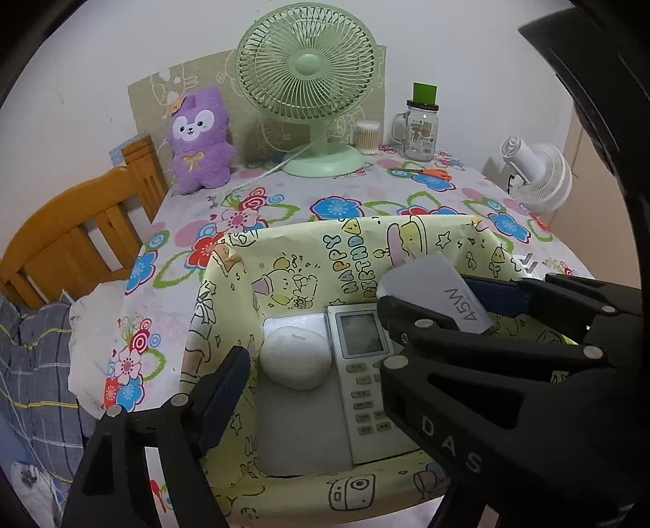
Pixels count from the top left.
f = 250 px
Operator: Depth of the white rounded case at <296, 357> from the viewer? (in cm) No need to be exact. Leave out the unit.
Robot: 17
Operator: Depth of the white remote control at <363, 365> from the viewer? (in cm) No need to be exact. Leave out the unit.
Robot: 17
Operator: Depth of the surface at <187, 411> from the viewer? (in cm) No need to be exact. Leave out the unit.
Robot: 7
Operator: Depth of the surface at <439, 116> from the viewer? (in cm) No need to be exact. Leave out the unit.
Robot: 55
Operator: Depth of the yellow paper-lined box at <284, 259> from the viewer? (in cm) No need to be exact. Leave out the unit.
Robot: 17
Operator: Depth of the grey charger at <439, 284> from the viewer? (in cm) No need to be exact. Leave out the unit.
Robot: 13
